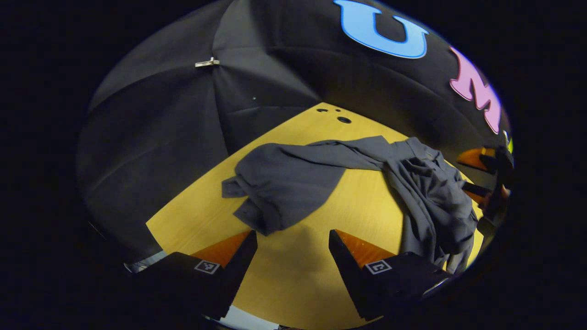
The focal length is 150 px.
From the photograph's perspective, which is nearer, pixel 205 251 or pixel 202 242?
pixel 205 251

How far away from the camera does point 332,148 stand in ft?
1.025

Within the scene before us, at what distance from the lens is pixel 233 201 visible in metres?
0.211

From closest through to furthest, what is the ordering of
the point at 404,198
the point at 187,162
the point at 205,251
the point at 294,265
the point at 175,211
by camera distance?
1. the point at 205,251
2. the point at 294,265
3. the point at 175,211
4. the point at 404,198
5. the point at 187,162

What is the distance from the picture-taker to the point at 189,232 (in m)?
0.158

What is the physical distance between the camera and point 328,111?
0.551m

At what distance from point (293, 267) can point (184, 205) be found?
0.201 m

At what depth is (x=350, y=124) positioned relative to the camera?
479 millimetres

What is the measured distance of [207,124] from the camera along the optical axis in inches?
19.47

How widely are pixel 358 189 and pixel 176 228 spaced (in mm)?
331

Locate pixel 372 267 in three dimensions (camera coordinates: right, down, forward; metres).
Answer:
(0.049, 0.070, 0.060)

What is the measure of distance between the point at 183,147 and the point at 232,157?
355 millimetres

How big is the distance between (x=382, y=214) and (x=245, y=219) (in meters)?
0.232

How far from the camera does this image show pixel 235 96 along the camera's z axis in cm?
50.4

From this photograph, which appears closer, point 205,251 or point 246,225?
point 205,251

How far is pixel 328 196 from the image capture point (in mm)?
241

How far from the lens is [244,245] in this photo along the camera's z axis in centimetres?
10.7

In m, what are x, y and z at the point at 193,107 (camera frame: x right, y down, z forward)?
(-0.373, -0.259, 0.416)

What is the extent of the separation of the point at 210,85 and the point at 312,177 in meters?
0.546

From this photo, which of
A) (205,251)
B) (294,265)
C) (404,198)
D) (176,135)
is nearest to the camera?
(205,251)

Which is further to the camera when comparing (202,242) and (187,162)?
(187,162)

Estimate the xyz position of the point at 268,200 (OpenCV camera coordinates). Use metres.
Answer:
(-0.032, 0.049, 0.189)

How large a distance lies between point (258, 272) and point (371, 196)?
0.240m
